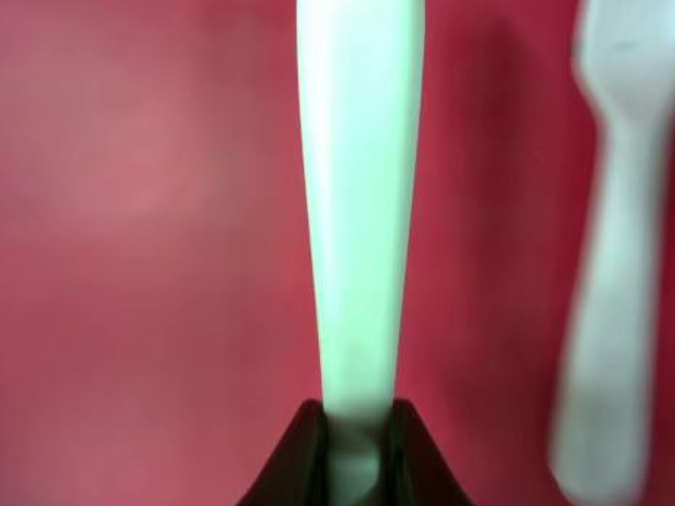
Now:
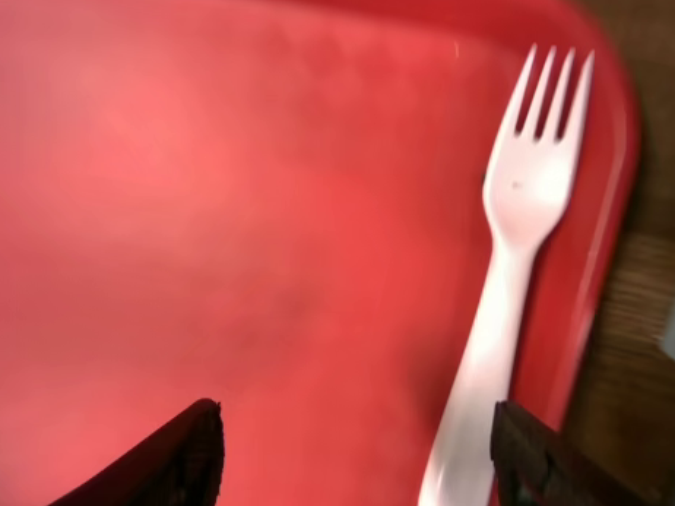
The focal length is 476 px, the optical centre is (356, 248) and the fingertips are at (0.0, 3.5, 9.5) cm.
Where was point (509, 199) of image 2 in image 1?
[617, 66]
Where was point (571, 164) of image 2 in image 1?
out of view
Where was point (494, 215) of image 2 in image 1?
[603, 88]
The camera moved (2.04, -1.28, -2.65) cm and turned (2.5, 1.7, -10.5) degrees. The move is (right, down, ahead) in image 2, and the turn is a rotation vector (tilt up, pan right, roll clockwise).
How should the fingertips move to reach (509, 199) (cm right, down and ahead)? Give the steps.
Match in image 1: (617, 66)
Lens distortion: small
With the camera's turn undone = (617, 66) rotated by (-2.5, -1.7, 10.5) degrees = (622, 140)
Disparity in x = 622 - 509 = 113 px
Pixels from centre = 622 - 356 = 266 px
Depth = (focal length * move right - pixels from centre * move ahead) / disparity = (476 * 2.04 - 266 * (-2.65)) / 113 = (971.04 - (-704.9)) / 113 = 1675.94 / 113 = 14.8 cm
Right of the camera = (x - centre x) * depth / focal length = (509 - 356) * 14.8 / 476 = 4.8 cm
Down from the camera = (y - centre y) * depth / focal length = (199 - 248) * 14.8 / 476 = -1.5 cm
Offset = (right, down, depth) - fingertips = (4.8, -1.5, 14.8) - (0.0, 3.5, 9.5) = (4.8, -5.0, 5.3) cm
Would closing now pinch that exact spot? no
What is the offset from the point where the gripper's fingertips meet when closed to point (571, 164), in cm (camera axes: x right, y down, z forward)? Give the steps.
Match in image 1: out of view, so can't triangulate
Depth by eye: about 13.9 cm
Right of the camera = (x - centre x) * depth / focal length = (571 - 356) * 13.9 / 476 = 6.3 cm
Down from the camera = (y - centre y) * depth / focal length = (164 - 248) * 13.9 / 476 = -2.5 cm
Offset = (right, down, depth) - fingertips = (6.3, -2.5, 13.9) - (0.0, 3.5, 9.5) = (6.3, -6.0, 4.4) cm
Would closing now pinch that exact spot? no
